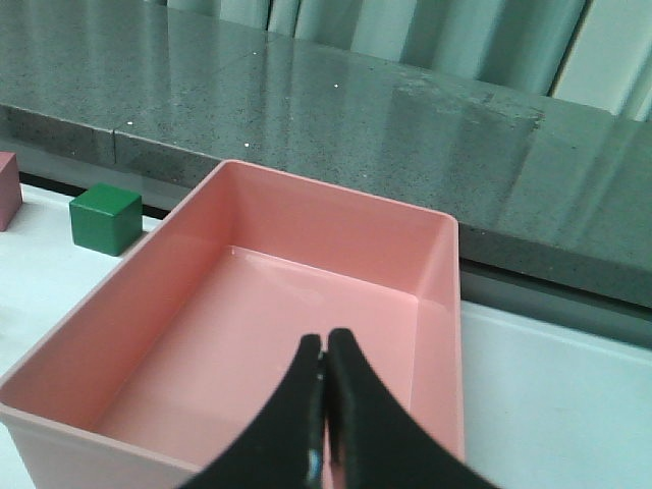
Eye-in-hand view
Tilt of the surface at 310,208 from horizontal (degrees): 89
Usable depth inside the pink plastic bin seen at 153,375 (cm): 9.7
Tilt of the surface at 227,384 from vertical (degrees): 89
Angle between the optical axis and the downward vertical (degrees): 56
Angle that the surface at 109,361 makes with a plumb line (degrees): 4
